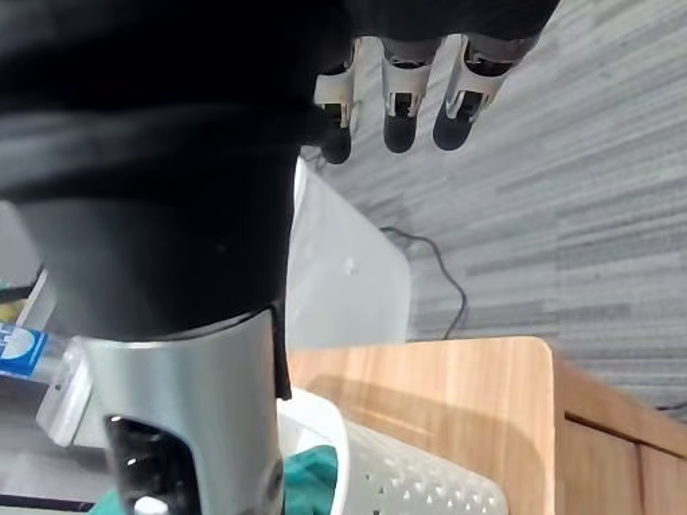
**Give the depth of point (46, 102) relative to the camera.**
4.7 centimeters

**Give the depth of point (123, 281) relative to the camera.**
5.6 centimeters

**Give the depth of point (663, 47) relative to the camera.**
80.3 centimeters

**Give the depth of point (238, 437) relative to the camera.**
7.1 centimeters

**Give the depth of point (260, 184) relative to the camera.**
6.0 centimeters

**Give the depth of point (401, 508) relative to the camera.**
19.9 centimeters

